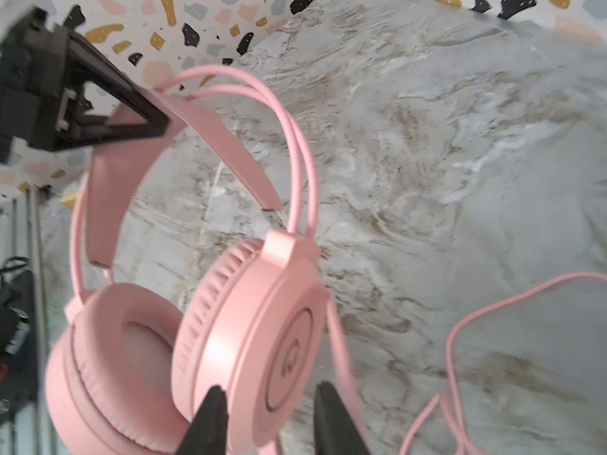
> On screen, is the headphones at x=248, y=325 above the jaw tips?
yes
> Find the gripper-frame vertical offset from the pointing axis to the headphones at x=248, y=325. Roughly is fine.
down 1 inch
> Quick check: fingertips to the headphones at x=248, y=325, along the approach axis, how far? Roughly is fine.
around 2 inches
